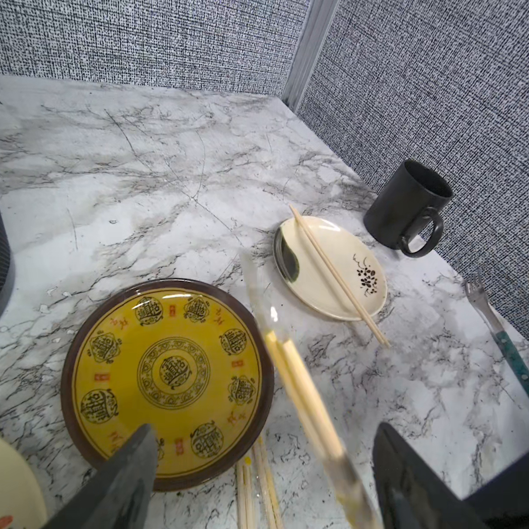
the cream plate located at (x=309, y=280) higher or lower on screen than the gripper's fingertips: higher
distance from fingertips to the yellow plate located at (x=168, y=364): 0.149 metres
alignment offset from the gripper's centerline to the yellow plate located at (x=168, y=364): 0.069 metres left, then 0.075 metres down
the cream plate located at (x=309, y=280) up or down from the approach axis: down
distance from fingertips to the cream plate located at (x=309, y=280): 0.245 metres
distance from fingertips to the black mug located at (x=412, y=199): 0.381 metres
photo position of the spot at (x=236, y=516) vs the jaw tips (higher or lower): lower
